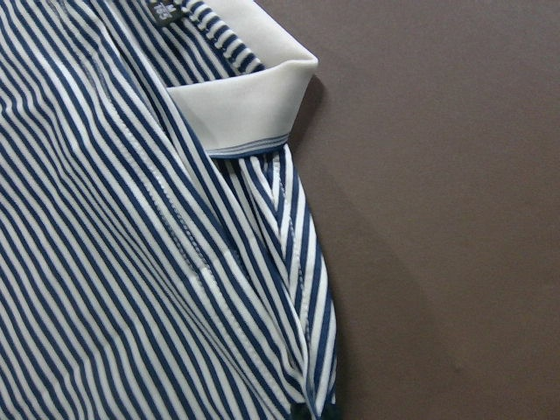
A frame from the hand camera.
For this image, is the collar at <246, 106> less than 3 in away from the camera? no
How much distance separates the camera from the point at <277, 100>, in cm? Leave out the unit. 17.9
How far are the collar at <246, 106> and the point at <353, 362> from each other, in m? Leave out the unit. 0.121
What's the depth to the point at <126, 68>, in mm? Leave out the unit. 198
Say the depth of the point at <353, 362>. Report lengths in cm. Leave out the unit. 17.2
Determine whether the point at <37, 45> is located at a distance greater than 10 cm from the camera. yes
